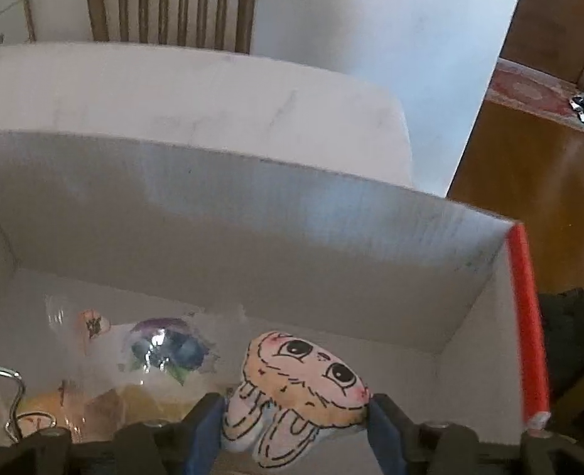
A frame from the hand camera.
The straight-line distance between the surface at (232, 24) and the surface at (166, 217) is 37.1 inches.
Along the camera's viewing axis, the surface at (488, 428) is 5.7 inches out.
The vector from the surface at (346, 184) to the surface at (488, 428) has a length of 4.2 inches.
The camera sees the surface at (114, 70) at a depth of 17.0 inches.
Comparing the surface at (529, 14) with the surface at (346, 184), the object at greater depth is the surface at (529, 14).
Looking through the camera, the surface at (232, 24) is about 39.9 inches away.
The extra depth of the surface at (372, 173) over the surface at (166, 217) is 5.5 inches.
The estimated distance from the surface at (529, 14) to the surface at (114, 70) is 97.8 inches.
